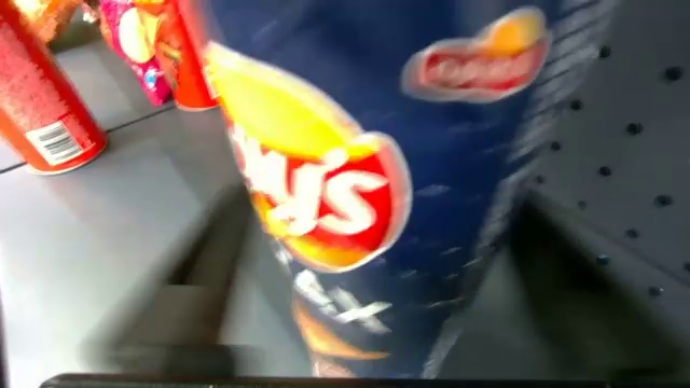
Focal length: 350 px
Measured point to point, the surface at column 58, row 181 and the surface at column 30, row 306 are 12.5 cm apart.
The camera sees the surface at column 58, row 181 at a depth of 29.8 cm.
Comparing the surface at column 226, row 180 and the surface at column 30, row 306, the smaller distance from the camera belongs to the surface at column 30, row 306.
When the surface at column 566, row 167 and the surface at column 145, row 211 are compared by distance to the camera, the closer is the surface at column 566, row 167.
